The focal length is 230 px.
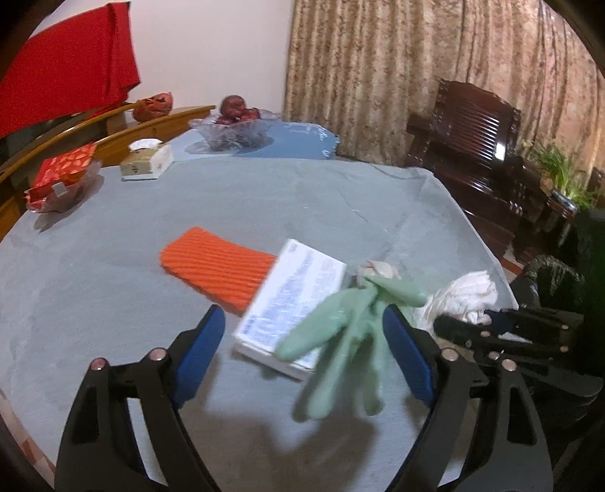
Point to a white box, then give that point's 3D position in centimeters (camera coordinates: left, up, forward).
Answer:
(291,307), at (0.9, -4.2, 16.4)

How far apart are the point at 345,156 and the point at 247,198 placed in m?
2.083

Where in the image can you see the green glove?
[340, 333]

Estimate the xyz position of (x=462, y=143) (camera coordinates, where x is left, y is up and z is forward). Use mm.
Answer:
(-1164, 774, 1293)

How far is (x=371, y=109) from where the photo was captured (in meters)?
1.803

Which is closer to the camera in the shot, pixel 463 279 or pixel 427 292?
pixel 463 279

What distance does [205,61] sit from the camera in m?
1.203

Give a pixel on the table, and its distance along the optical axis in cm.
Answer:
[114,272], 21.4 cm

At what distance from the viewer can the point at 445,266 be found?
9.91 inches

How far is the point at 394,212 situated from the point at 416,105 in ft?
6.105

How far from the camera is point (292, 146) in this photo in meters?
0.619

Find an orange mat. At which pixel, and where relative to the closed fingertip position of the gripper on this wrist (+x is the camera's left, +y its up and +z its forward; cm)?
[217,270], offset (8.2, 1.4, 8.0)

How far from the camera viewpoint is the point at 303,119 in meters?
2.201

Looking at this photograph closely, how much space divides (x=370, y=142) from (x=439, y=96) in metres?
0.854

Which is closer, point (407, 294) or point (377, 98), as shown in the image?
point (407, 294)

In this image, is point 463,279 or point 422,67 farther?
point 422,67

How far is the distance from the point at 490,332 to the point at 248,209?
12.42 inches

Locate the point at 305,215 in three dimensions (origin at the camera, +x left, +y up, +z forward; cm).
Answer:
(-0.1, 4.6, 32.0)

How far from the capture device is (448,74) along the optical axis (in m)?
1.180

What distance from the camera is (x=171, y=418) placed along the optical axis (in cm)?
4.2

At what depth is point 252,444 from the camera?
11.1 cm
